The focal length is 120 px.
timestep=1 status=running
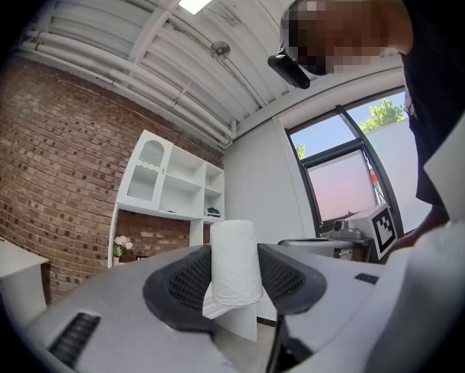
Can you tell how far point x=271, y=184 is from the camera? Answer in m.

about 1.33 m

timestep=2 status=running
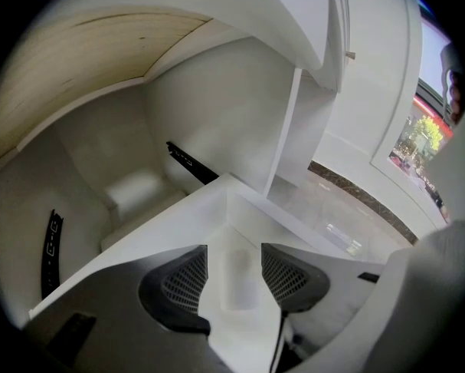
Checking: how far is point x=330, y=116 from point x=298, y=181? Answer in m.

about 0.47 m

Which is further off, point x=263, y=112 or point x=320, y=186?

point x=320, y=186

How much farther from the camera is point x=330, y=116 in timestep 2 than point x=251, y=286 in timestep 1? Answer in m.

0.44 m

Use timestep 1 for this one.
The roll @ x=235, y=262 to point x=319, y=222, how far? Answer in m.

about 1.41 m

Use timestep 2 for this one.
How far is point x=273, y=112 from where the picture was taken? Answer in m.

about 0.09 m

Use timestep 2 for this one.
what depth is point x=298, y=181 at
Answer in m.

about 0.67 m

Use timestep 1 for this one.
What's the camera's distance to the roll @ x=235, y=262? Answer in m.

about 0.09 m

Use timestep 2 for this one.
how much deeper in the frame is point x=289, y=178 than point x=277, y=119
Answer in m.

about 0.60 m

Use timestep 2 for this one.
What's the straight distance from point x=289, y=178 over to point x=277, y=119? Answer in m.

about 0.69 m

